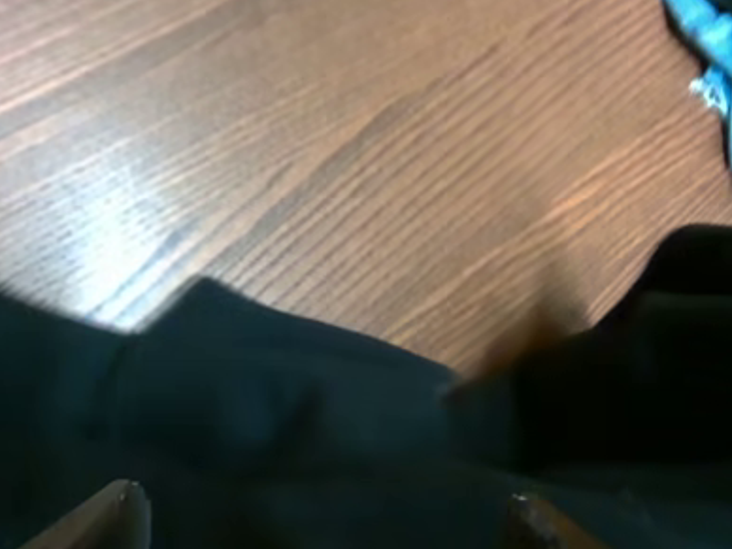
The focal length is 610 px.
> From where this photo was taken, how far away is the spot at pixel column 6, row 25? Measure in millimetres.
about 305 mm
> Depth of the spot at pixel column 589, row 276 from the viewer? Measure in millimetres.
about 471 mm
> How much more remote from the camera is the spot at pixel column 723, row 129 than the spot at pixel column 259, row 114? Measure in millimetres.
about 200 mm
